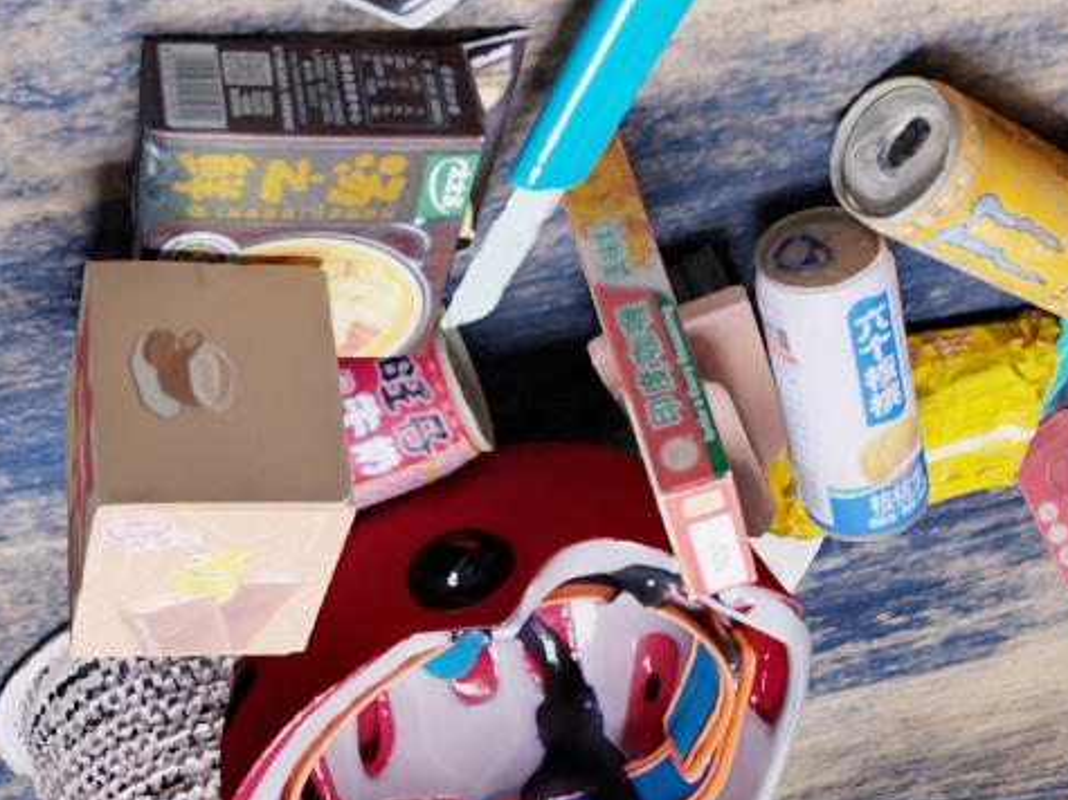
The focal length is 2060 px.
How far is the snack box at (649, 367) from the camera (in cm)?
70.4
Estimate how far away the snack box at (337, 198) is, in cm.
68.1
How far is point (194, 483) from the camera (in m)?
0.622
